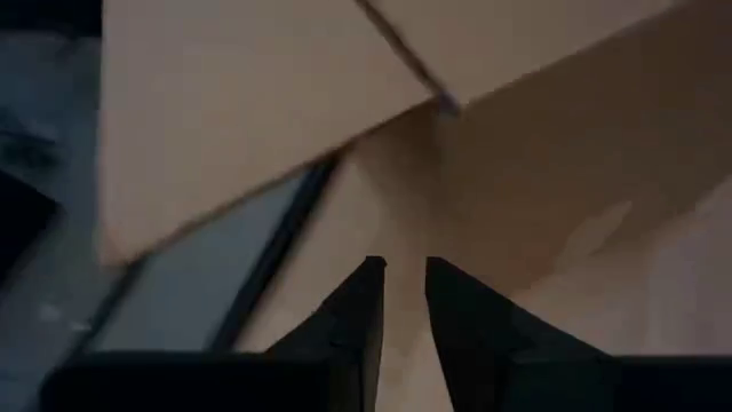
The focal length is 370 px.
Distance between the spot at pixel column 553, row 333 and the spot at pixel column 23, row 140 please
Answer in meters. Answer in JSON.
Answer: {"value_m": 2.46}
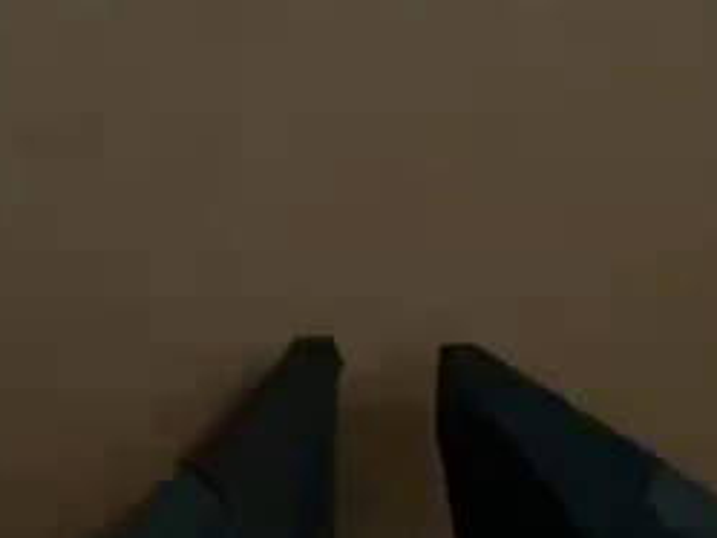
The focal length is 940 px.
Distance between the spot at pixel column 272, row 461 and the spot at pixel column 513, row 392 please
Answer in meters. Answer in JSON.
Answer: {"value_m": 0.03}
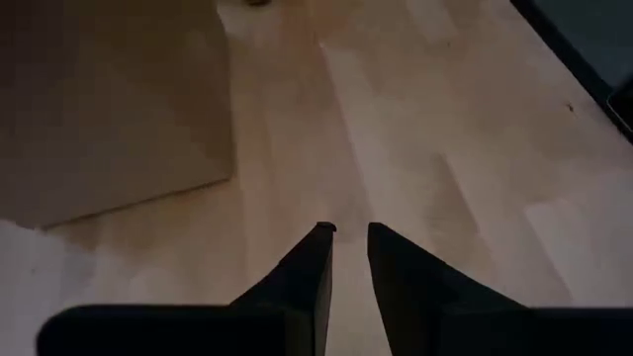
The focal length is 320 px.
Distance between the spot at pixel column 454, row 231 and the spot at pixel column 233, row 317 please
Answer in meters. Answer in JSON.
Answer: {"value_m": 0.29}
